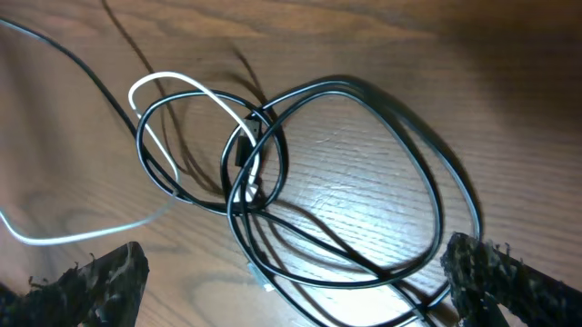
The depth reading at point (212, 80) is 8.8 inches.
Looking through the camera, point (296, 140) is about 7.8 inches away.
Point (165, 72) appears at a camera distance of 9.0 inches.
